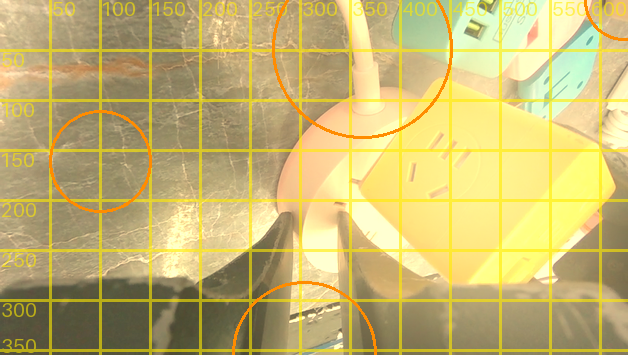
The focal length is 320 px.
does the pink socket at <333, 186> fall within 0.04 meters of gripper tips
Yes.
